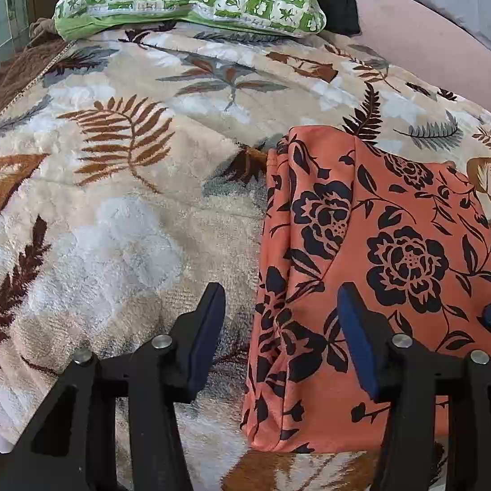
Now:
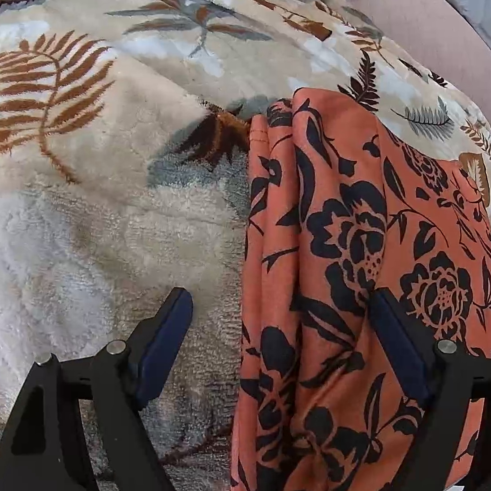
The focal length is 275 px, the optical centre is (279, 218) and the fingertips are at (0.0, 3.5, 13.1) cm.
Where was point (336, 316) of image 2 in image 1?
[307, 258]
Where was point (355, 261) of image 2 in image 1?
[323, 224]
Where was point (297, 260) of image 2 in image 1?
[289, 230]
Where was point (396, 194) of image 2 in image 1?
[366, 188]
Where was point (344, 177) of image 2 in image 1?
[321, 179]
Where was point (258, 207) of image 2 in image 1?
[270, 205]
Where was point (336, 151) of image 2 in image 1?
[317, 164]
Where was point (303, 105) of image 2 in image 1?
[293, 138]
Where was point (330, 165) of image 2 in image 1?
[309, 172]
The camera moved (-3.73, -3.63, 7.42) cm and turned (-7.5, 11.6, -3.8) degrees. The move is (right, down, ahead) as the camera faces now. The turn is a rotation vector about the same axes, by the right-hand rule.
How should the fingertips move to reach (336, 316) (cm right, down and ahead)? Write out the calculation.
Match in image 1: (307, 258)
Lens distortion: small
With the camera's turn undone = (307, 258) rotated by (7.5, -11.6, 3.8) degrees = (250, 222)
Disparity in y = 222 − 316 = -94 px
Pixels from centre = 222 − 218 = 4 px
Depth = (focal length × move down − pixels from centre × move ahead) ÷ disparity = (275 × (-3.63) − 4 × 7.42) ÷ (-94) = (-998.25 − 29.68) ÷ (-94) = -1027.93 ÷ (-94) = 10.9 cm
Right of the camera ≈ 2.4 cm
Down from the camera ≈ 4.1 cm
Offset = (right, down, depth) − fingertips = (2.4, 4.1, 10.9) − (0.0, 3.5, 13.1) = (2.4, 0.6, -2.2) cm
Between the fingers? maybe
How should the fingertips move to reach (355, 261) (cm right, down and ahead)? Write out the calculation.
Match in image 1: (323, 224)
Lens distortion: small
With the camera's turn undone = (323, 224) rotated by (7.5, -11.6, 3.8) degrees = (268, 189)
Disparity in x = 268 − 355 = -87 px
Pixels from centre = 268 − 279 = -11 px
Depth = (focal length × move right − pixels from centre × move ahead) ÷ disparity = (275 × (-3.73) − (-11) × 7.42) ÷ (-87) = (-1025.75 − (-81.62)) ÷ (-87) = -944.13 ÷ (-87) = 10.9 cm
Right of the camera ≈ 3.2 cm
Down from the camera ≈ 1.7 cm
Offset = (right, down, depth) − fingertips = (3.2, 1.7, 10.9) − (0.0, 3.5, 13.1) = (3.2, -1.8, -2.2) cm
Between the fingers? no
